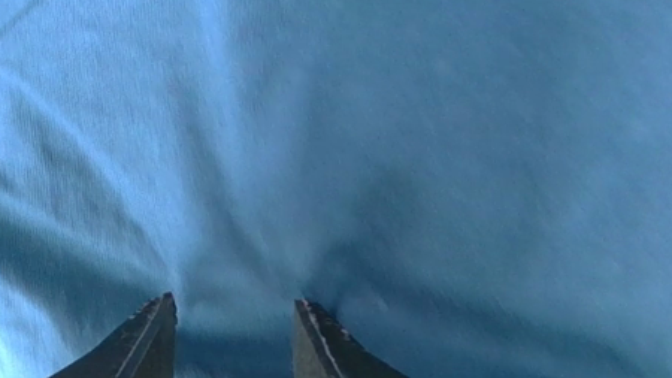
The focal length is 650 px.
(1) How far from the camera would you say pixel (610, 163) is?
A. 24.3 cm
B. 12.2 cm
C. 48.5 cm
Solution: B
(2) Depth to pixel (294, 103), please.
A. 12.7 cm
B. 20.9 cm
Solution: A
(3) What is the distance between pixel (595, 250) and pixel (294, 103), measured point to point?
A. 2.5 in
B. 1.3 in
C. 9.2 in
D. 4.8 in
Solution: A
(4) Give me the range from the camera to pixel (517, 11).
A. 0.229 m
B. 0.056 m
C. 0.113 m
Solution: C
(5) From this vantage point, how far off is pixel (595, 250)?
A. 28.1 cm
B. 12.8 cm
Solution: B
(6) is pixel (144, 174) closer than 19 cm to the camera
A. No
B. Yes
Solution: B
